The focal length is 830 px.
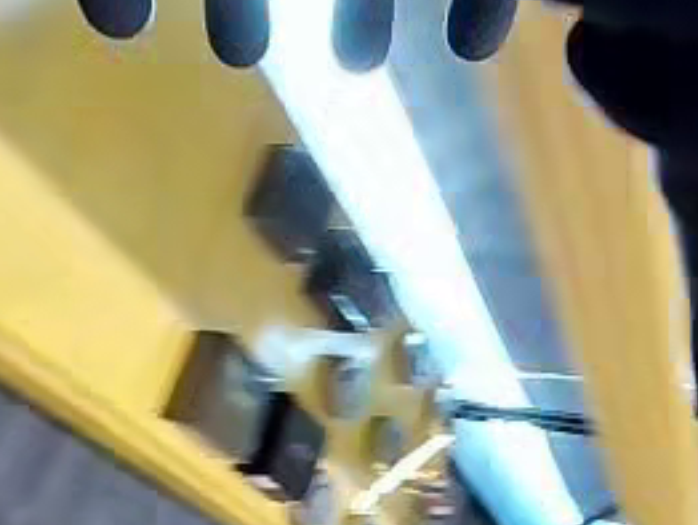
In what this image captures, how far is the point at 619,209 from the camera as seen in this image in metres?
0.301

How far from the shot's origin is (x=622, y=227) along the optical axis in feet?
1.013

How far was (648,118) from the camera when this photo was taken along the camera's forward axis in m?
0.101

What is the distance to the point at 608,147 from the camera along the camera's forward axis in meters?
0.282

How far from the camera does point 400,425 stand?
49.02 inches

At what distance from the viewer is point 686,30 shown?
0.088 metres

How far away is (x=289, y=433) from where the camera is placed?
892mm

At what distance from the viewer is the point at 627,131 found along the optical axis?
0.107m

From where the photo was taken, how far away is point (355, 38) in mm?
200
